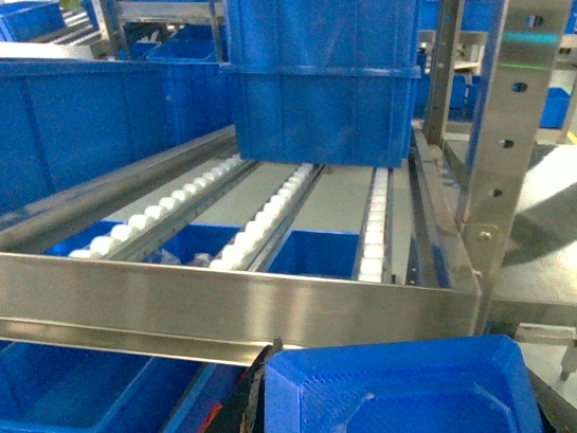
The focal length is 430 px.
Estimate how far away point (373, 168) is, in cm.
81.2
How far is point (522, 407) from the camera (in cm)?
7.3
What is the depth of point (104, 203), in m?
0.577
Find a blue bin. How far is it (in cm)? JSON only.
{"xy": [424, 424], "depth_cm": 6.4}
